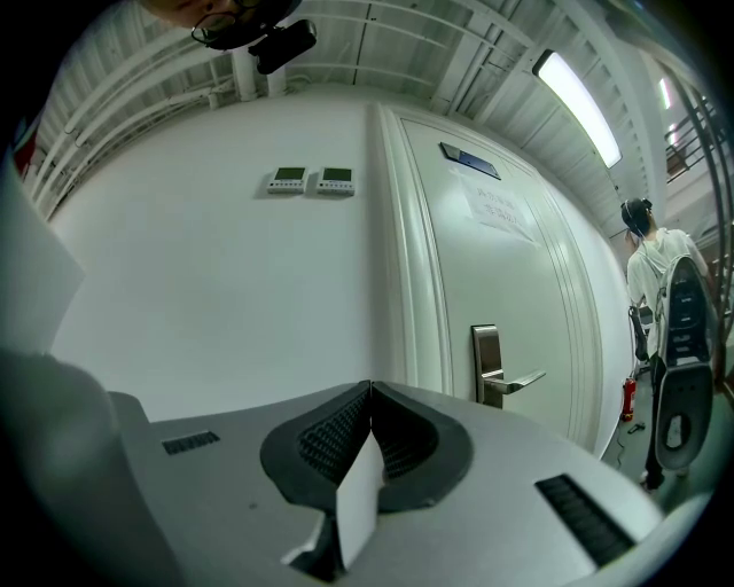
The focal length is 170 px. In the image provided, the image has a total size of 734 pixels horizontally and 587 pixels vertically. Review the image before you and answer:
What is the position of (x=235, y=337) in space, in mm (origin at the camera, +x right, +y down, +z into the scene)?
(-220, 69, 234)

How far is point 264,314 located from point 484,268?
18.79 inches

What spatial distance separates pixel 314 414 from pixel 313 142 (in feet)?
2.003

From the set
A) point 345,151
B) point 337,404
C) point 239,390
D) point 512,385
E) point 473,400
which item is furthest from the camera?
point 345,151

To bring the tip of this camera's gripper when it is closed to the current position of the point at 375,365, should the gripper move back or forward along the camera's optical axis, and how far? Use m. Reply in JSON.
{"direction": "forward", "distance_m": 0.162}

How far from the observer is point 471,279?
360mm

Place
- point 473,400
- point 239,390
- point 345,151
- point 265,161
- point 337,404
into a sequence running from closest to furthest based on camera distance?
point 337,404 < point 239,390 < point 473,400 < point 265,161 < point 345,151

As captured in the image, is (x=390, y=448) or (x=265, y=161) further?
(x=265, y=161)

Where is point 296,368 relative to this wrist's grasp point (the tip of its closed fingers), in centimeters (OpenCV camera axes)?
(-10.9, 6.1, 13.6)

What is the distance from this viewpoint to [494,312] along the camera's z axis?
1.147ft

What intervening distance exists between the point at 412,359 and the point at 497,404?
0.236 m

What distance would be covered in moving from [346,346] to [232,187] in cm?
44.8

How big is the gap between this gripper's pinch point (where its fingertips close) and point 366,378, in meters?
0.173

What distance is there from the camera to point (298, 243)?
0.299m

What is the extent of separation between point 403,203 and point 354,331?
0.292 metres

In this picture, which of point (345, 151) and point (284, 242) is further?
point (345, 151)

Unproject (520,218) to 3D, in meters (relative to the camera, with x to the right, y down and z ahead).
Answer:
(0.553, -0.285, 0.495)

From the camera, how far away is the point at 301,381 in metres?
0.239

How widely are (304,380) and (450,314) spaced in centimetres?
28.7

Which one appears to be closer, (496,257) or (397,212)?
(397,212)

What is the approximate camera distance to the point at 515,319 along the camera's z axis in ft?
1.177

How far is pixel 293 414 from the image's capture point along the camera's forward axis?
0.064 m

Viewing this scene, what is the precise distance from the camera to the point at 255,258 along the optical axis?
0.903 ft

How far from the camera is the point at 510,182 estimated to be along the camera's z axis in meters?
0.573

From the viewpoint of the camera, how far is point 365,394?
95 mm

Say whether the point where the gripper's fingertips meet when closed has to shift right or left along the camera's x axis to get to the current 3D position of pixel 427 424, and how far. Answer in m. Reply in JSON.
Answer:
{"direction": "right", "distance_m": 0.030}

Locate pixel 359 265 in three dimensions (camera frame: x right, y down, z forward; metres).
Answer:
(-0.022, -0.054, 0.311)
